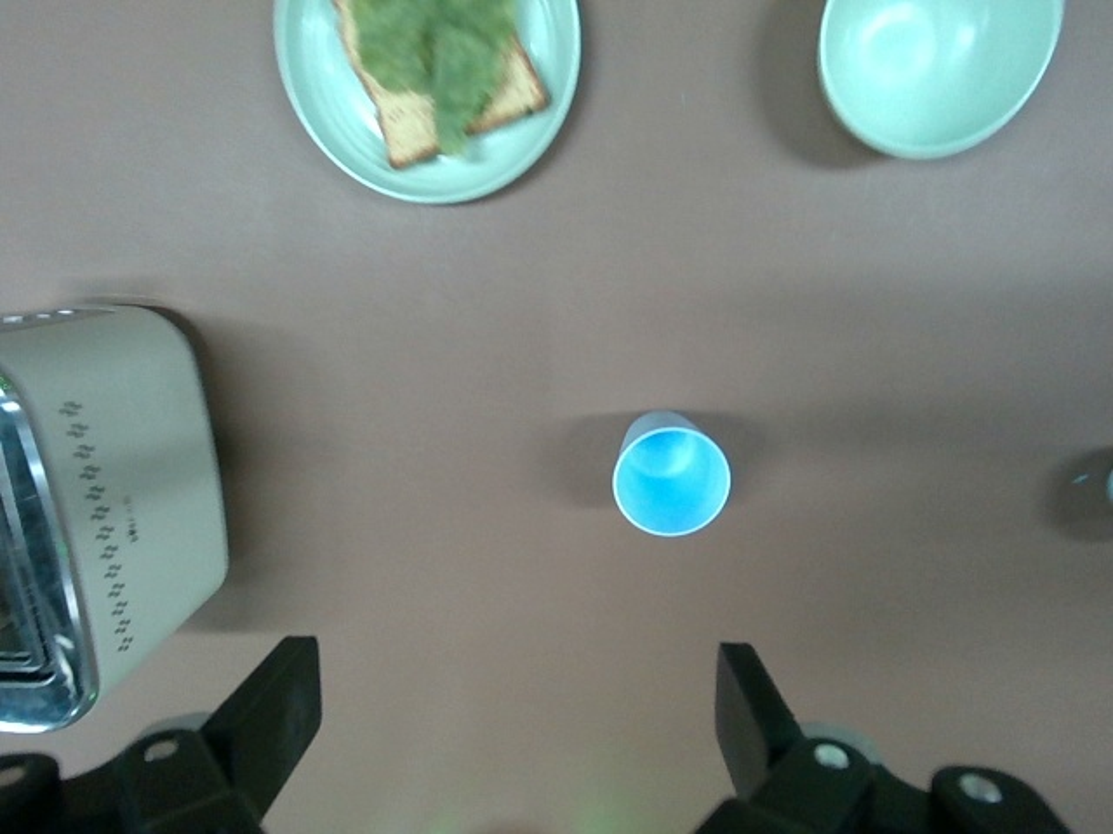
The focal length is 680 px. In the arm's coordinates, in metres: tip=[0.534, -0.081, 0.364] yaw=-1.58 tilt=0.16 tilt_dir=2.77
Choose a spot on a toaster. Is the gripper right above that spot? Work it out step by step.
Toaster: pixel (105, 504)
Spot straight below the gripper: (574, 394)
Error right in the picture ≈ -0.288 m
Error up in the picture ≈ -0.040 m
Picture right, in the arm's axes = (cos(yaw), sin(yaw)) = (cos(-1.58), sin(-1.58)) = (-0.009, -1.000)
Picture up, in the arm's axes = (-sin(yaw), cos(yaw)) = (1.000, -0.009)
Move = error right × picture right + error up × picture up = -0.288 × (-0.009, -1.000) + (-0.040) × (1.000, -0.009) = (-0.037, 0.288) m
New position = tip + move = (0.534, -0.081) + (-0.037, 0.288) = (0.497, 0.207) m
Distance to move = √((-0.037)² + 0.288²) = 0.290 m
Lined up (within 0.02 m)? 0.290 ≥ 0.02, so no
